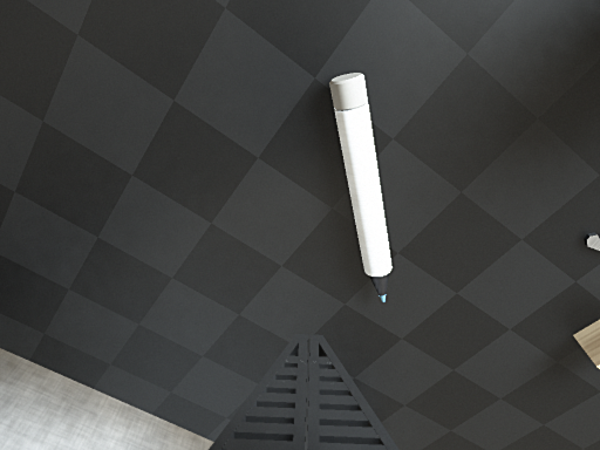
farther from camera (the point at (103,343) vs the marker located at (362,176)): point at (103,343)
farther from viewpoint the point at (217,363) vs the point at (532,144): point at (217,363)
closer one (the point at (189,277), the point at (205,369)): point at (189,277)
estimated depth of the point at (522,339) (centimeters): 25.7
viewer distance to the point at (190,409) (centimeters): 30.4
